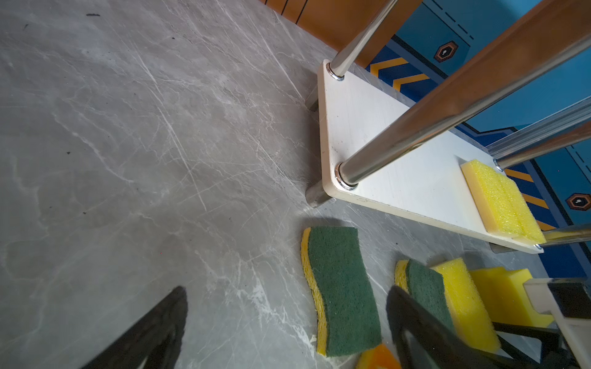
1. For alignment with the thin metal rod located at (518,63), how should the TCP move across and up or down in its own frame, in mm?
121 millimeters to the right / 90 millimeters up.
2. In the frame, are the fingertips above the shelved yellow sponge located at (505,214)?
No.
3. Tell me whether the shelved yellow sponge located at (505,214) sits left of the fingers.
No.
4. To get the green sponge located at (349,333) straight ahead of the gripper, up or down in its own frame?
Down.
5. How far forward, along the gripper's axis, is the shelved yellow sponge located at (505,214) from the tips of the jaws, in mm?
203 millimeters.
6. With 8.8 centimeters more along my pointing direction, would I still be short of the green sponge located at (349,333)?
No.
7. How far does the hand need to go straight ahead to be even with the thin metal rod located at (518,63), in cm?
5.9 centimeters.
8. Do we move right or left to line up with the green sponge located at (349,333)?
Right.
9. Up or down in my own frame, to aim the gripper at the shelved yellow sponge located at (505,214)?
Down.
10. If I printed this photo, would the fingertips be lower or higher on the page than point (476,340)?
Higher.
